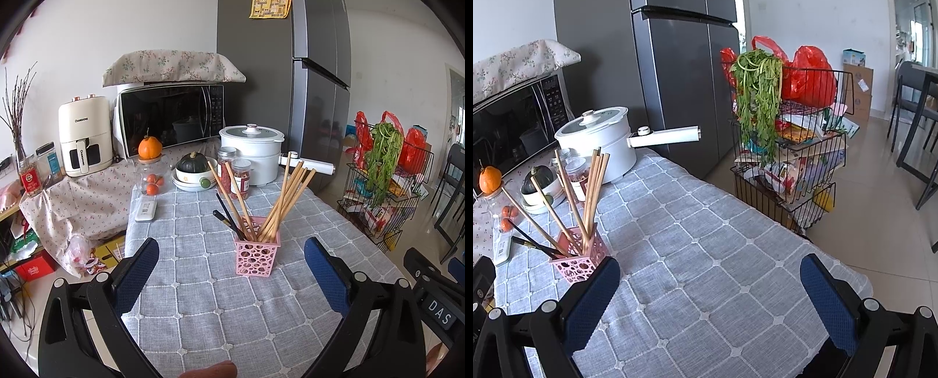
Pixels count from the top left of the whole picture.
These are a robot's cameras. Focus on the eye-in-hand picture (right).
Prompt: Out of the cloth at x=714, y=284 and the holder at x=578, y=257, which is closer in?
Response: holder

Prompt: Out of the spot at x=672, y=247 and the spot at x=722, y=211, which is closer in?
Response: spot at x=672, y=247

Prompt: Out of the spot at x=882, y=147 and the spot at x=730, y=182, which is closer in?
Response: spot at x=730, y=182

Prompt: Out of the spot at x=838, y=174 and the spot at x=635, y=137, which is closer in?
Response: spot at x=635, y=137

